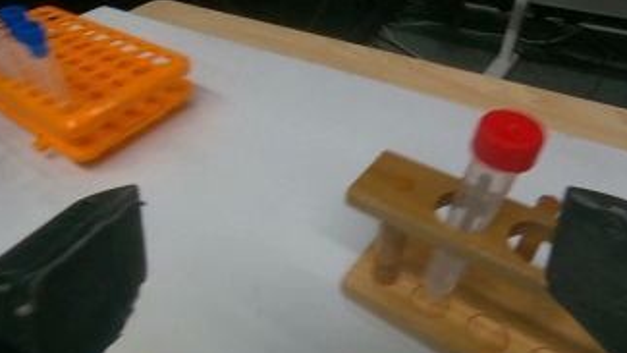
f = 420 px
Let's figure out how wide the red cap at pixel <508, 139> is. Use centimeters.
The real-world width of the red cap at pixel <508, 139> is close to 1.9cm.
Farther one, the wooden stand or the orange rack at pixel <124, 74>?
Depth comparison of the wooden stand and the orange rack at pixel <124, 74>: the farther is the orange rack.
